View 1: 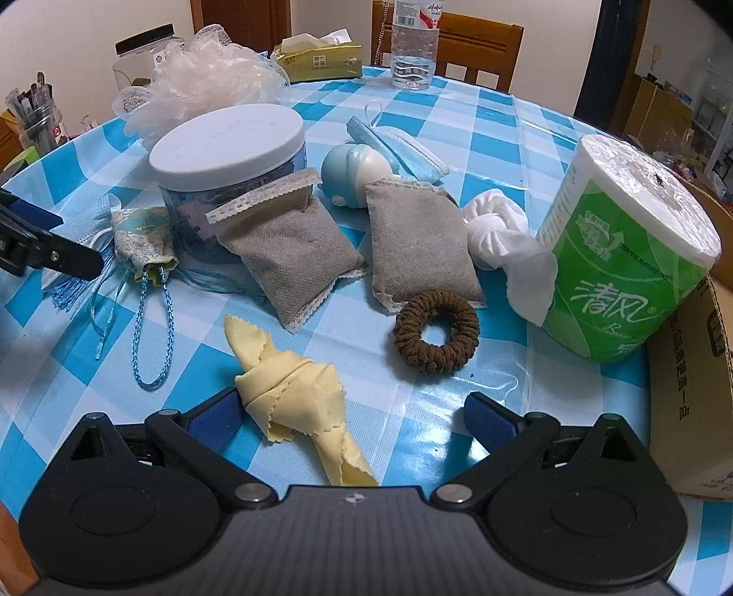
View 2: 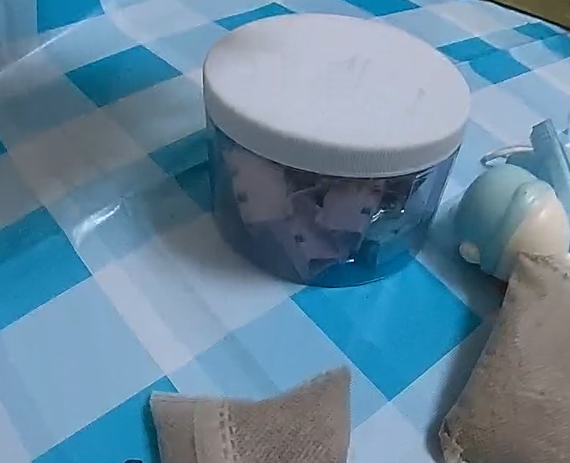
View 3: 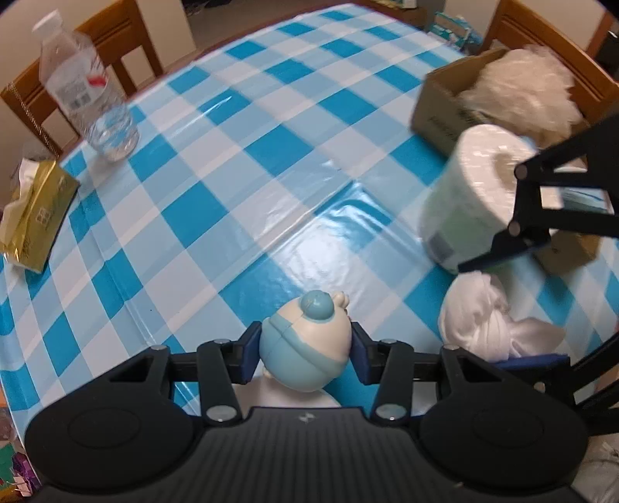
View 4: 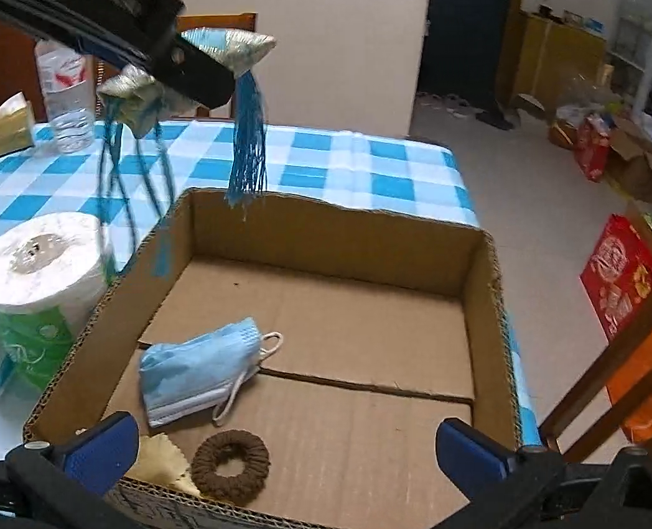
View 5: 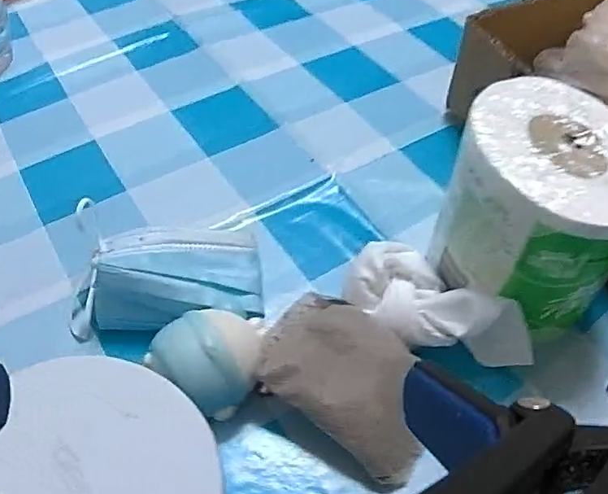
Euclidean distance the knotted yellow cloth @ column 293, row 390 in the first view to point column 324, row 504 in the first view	2.9 inches
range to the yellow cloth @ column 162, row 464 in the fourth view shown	8.9 inches
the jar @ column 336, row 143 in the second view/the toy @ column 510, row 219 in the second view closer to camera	the jar
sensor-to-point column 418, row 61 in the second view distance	7.8 inches
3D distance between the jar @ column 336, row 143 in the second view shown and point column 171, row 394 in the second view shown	3.7 inches
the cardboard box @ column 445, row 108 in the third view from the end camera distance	9.2 inches
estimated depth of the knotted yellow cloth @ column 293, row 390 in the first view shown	5.1 inches
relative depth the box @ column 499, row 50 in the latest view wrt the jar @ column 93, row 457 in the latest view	6.3 inches
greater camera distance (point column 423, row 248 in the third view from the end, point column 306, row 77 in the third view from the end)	point column 306, row 77 in the third view from the end
